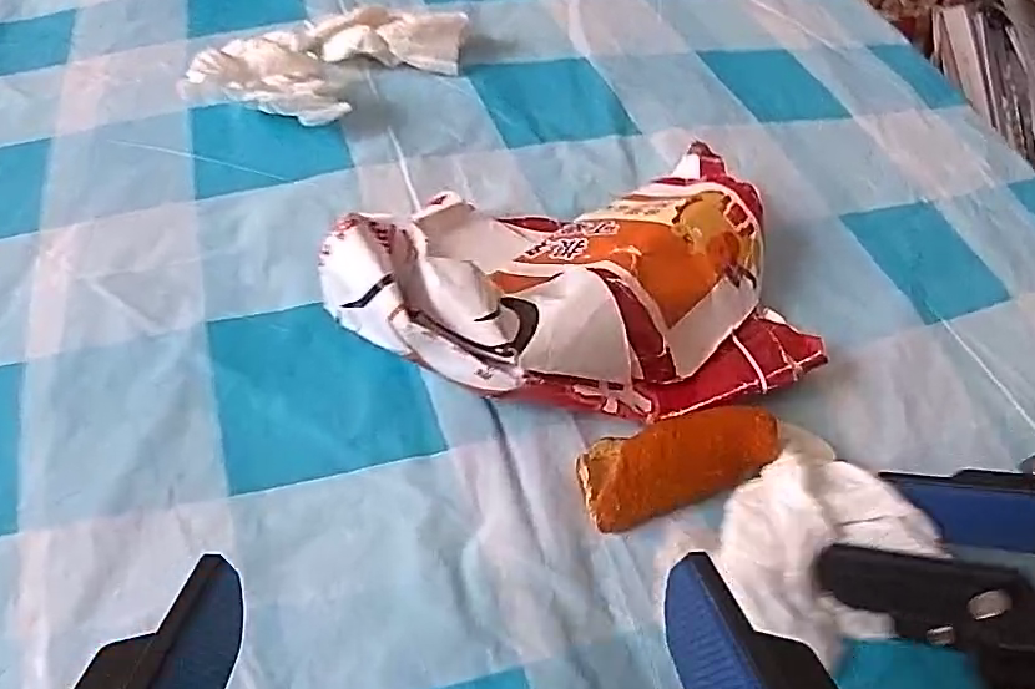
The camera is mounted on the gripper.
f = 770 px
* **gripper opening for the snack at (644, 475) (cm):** 2
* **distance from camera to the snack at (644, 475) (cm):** 17
